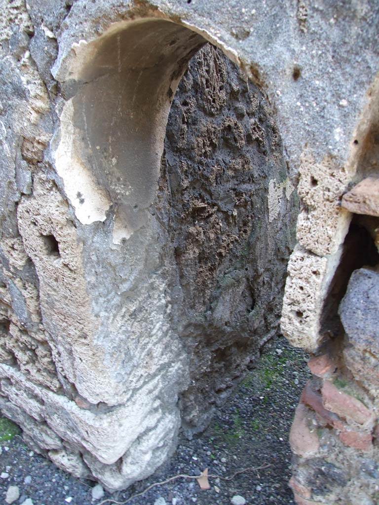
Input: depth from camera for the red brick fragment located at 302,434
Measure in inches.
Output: 42.8 inches
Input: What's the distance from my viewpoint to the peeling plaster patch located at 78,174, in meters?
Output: 1.139 meters
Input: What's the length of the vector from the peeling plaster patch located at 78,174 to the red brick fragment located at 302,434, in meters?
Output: 0.585 meters
